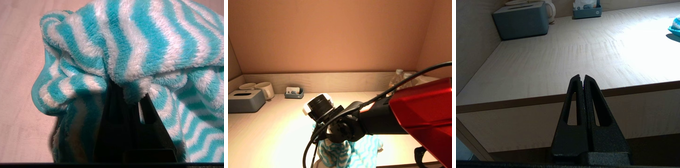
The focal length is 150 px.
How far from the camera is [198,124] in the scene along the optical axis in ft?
0.422

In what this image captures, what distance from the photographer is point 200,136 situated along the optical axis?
0.422 ft

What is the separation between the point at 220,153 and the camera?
0.125 metres

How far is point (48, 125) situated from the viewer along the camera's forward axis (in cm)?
15.1
